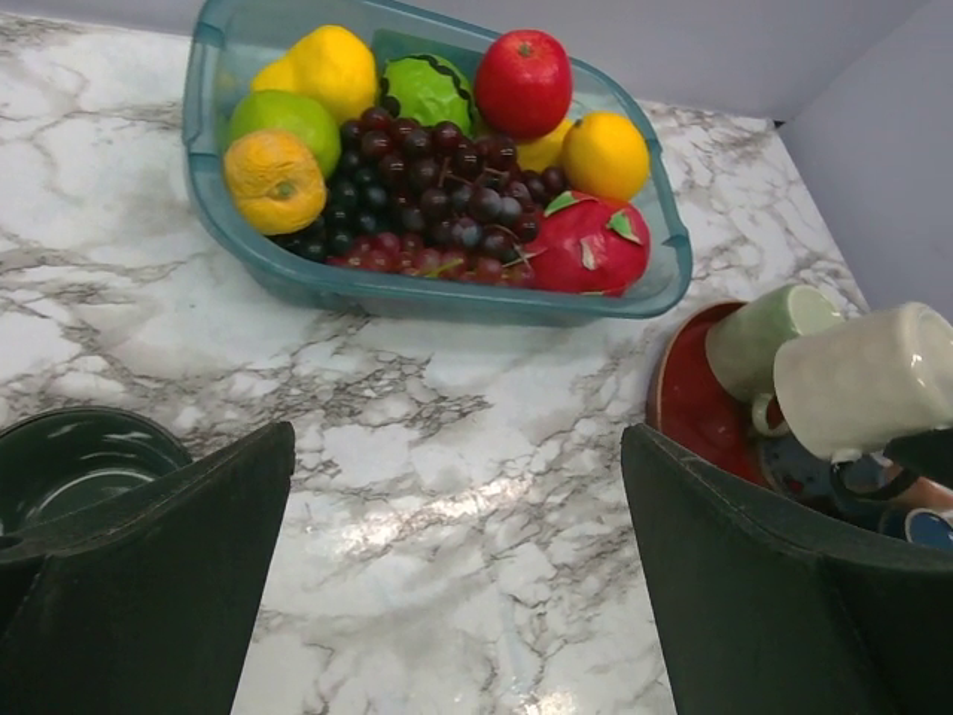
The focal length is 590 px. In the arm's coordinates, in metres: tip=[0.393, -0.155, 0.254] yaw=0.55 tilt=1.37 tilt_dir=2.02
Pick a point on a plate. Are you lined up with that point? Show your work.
Plate: at (693, 410)
Going straight down, the gripper lands at: (301, 566)
Offset right in the image ≈ 0.315 m
Offset up in the image ≈ 0.147 m
Image right, in the arm's axes = (cos(yaw), sin(yaw)) = (cos(0.55), sin(0.55)) = (0.853, 0.523)
Image up, in the arm's axes = (-sin(yaw), cos(yaw)) = (-0.523, 0.853)
Move = offset right × image right + offset up × image up = 0.315 × (0.853, 0.523) + 0.147 × (-0.523, 0.853) = (0.192, 0.290) m
New position = tip + move = (0.393, -0.155) + (0.192, 0.290) = (0.585, 0.135) m
Length of the move = √(0.192² + 0.290²) = 0.348 m
Lined up (within 0.02 m)? 0.348 ≥ 0.02, so no
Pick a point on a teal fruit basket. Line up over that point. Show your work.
Teal fruit basket: at (209, 134)
Going straight down, the gripper lands at: (301, 566)
Offset right in the image ≈ -0.095 m
Offset up in the image ≈ 0.216 m
Image right, in the arm's axes = (cos(yaw), sin(yaw)) = (cos(0.55), sin(0.55)) = (0.853, 0.523)
Image up, in the arm's axes = (-sin(yaw), cos(yaw)) = (-0.523, 0.853)
Move = offset right × image right + offset up × image up = -0.095 × (0.853, 0.523) + 0.216 × (-0.523, 0.853) = (-0.194, 0.135) m
New position = tip + move = (0.393, -0.155) + (-0.194, 0.135) = (0.199, -0.020) m
Length of the move = √((-0.194)² + 0.135²) = 0.236 m
Lined up before moving (within 0.02 m)? 0.236 ≥ 0.02, so no
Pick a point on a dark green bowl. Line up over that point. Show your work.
Dark green bowl: at (75, 462)
Going straight down, the gripper lands at: (301, 566)
Offset right in the image ≈ -0.121 m
Offset up in the image ≈ 0.039 m
Image right, in the arm's axes = (cos(yaw), sin(yaw)) = (cos(0.55), sin(0.55)) = (0.853, 0.523)
Image up, in the arm's axes = (-sin(yaw), cos(yaw)) = (-0.523, 0.853)
Move = offset right × image right + offset up × image up = -0.121 × (0.853, 0.523) + 0.039 × (-0.523, 0.853) = (-0.124, -0.030) m
New position = tip + move = (0.393, -0.155) + (-0.124, -0.030) = (0.269, -0.185) m
Length of the move = √((-0.124)² + (-0.030)²) = 0.128 m
Lined up before moving (within 0.02 m)? 0.128 ≥ 0.02, so no
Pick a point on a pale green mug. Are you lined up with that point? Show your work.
Pale green mug: at (767, 335)
Going straight down, the gripper lands at: (301, 566)
Offset right in the image ≈ 0.343 m
Offset up in the image ≈ 0.192 m
Image right, in the arm's axes = (cos(yaw), sin(yaw)) = (cos(0.55), sin(0.55)) = (0.853, 0.523)
Image up, in the arm's axes = (-sin(yaw), cos(yaw)) = (-0.523, 0.853)
Move = offset right × image right + offset up × image up = 0.343 × (0.853, 0.523) + 0.192 × (-0.523, 0.853) = (0.192, 0.343) m
New position = tip + move = (0.393, -0.155) + (0.192, 0.343) = (0.585, 0.188) m
Length of the move = √(0.192² + 0.343²) = 0.393 m
Lined up (within 0.02 m)? 0.393 ≥ 0.02, so no
